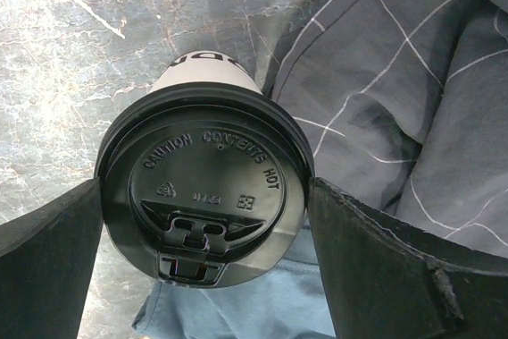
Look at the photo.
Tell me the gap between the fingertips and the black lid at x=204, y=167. 0.011 m
